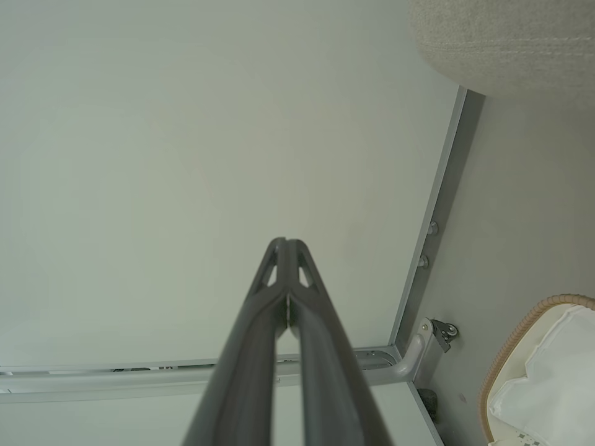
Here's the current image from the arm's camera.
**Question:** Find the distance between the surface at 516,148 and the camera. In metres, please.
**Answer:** 0.579

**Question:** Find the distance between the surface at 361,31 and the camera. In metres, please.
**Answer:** 0.545

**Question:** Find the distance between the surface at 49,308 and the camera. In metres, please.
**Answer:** 0.714

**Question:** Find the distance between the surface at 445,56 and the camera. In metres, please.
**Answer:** 0.281

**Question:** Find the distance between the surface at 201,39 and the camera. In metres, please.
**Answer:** 0.515

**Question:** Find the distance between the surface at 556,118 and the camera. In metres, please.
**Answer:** 0.500

